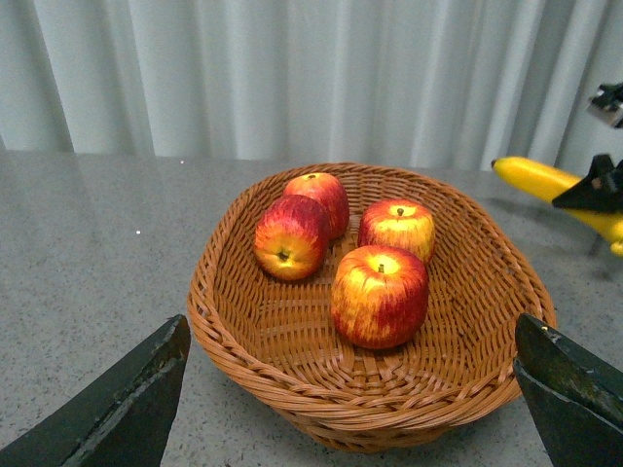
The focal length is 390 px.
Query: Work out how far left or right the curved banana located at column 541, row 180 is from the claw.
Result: 25.6 centimeters to the right
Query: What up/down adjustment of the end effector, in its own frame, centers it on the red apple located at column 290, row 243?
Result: 9.4 centimeters down
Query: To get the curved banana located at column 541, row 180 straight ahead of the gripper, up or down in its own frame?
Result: down
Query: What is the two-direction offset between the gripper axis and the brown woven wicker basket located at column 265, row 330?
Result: 4.3 centimeters to the left, 13.8 centimeters down
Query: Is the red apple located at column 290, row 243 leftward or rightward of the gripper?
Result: left
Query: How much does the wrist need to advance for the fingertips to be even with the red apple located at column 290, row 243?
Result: roughly 19.8 centimeters
